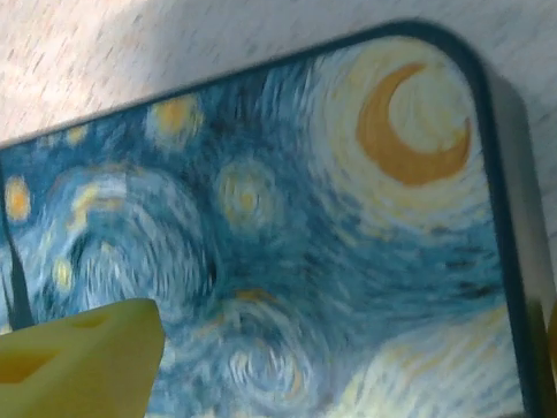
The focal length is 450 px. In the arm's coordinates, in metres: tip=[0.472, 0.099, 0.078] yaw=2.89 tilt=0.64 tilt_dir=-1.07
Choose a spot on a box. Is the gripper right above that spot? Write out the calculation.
Box: at (322, 252)
Going straight down, the gripper lands at: (353, 320)
Gap right in the image ~ -0.004 m
Gap up in the image ~ 0.015 m
Image right, in the arm's axes = (cos(yaw), sin(yaw)) = (cos(2.89), sin(2.89)) = (-0.969, 0.249)
Image up, in the arm's axes = (-sin(yaw), cos(yaw)) = (-0.249, -0.969)
Move = gap right * image right + gap up * image up = -0.004 * (-0.969, 0.249) + 0.015 * (-0.249, -0.969) = (0.000, -0.016) m
Target = tip + move = (0.472, 0.099) + (0.000, -0.016) = (0.472, 0.083) m
Length of the move = sqrt(0.000**2 + (-0.016)**2) = 0.016 m
Lined up (within 0.02 m)? 0.016 < 0.02, so yes
